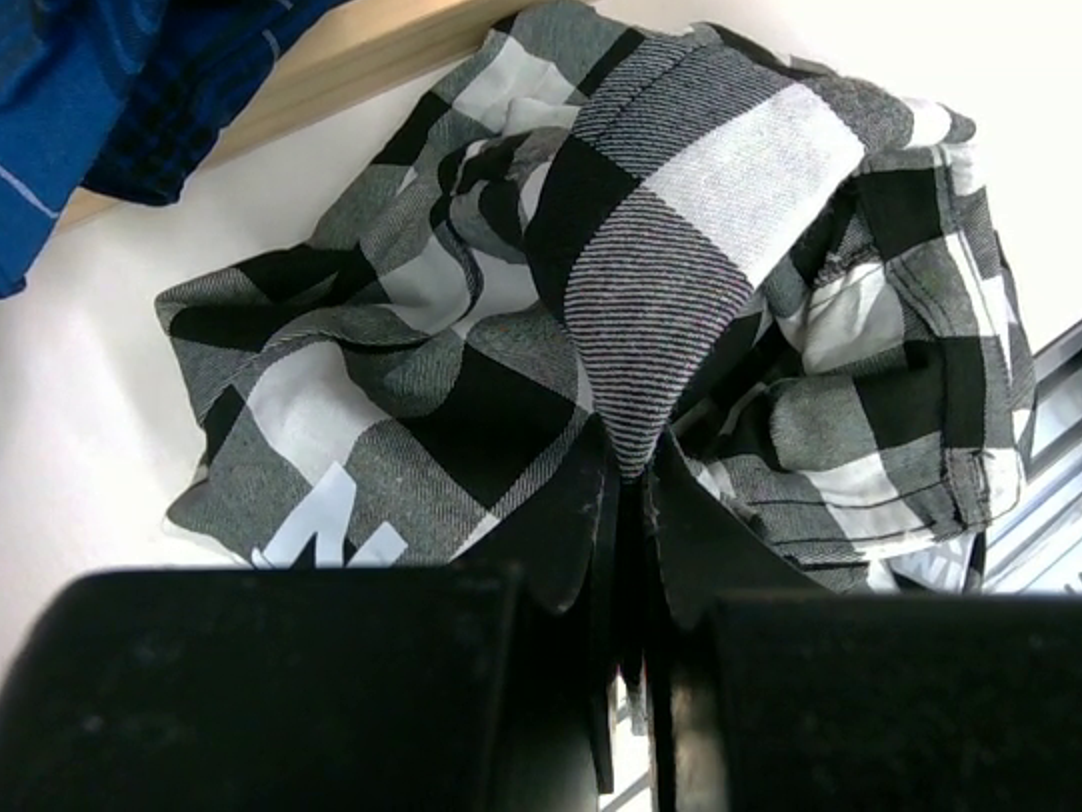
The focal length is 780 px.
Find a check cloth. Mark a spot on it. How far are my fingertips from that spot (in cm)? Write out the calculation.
Where the fingertips would meet: at (627, 434), depth ~ 14.9 cm
Check cloth: at (627, 237), depth ~ 10.9 cm
Forward = object depth - fingertip depth = 10.9 - 14.9 = -4.0 cm
Right of the fingertips ~ 0.0 cm
Down from the fingertips ~ -3.3 cm
Distance = sqrt(forward**2 + right**2 + down**2) = sqrt((-4.0)**2 + 0.0**2 + (-3.3)**2) = 5.2 cm
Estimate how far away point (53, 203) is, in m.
0.152
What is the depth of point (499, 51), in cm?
31.4
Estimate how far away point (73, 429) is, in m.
0.294
